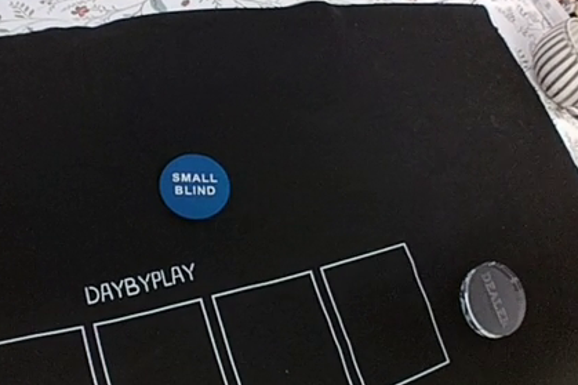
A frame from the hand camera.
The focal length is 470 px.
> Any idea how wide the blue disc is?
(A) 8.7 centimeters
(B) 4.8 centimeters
B
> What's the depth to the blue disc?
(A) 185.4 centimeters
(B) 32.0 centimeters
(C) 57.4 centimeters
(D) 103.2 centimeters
B
